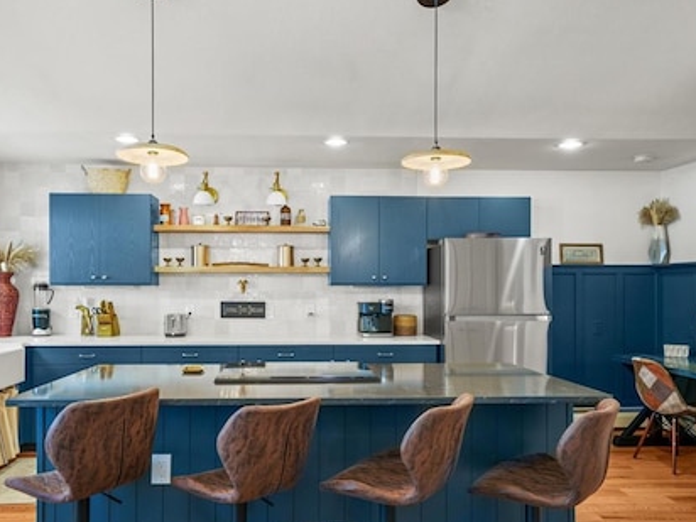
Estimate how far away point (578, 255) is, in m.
5.340
